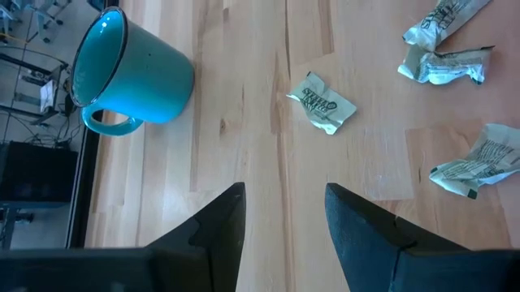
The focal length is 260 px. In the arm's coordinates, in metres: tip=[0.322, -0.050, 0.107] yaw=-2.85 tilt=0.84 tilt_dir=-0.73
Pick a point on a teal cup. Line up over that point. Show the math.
Teal cup: pixel (132, 73)
Where the gripper would land: (348, 214)
Error right in the image ≈ -0.174 m
Error up in the image ≈ 0.138 m
Image right, in the arm's axes = (cos(yaw), sin(yaw)) = (cos(-2.85), sin(-2.85)) = (-0.958, -0.287)
Image up, in the arm's axes = (-sin(yaw), cos(yaw)) = (0.287, -0.958)
Move = error right × image right + error up × image up = -0.174 × (-0.958, -0.287) + 0.138 × (0.287, -0.958) = (0.206, -0.082) m
Goal = tip + move = (0.322, -0.050) + (0.206, -0.082) = (0.528, -0.132) m
Distance to move = √(0.206² + (-0.082)²) = 0.222 m
Lined up to begin with (within 0.02 m)? 0.222 ≥ 0.02, so no
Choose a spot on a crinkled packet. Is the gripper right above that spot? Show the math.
Crinkled packet: pixel (329, 109)
Where the gripper would land: (348, 214)
Error right in the image ≈ -0.003 m
Error up in the image ≈ 0.083 m
Image right, in the arm's axes = (cos(yaw), sin(yaw)) = (cos(-2.85), sin(-2.85)) = (-0.958, -0.287)
Image up, in the arm's axes = (-sin(yaw), cos(yaw)) = (0.287, -0.958)
Move = error right × image right + error up × image up = -0.003 × (-0.958, -0.287) + 0.083 × (0.287, -0.958) = (0.027, -0.079) m
Goal = tip + move = (0.322, -0.050) + (0.027, -0.079) = (0.349, -0.129) m
Distance to move = √(0.027² + (-0.079)²) = 0.083 m
Lined up (within 0.02 m)? 0.083 ≥ 0.02, so no
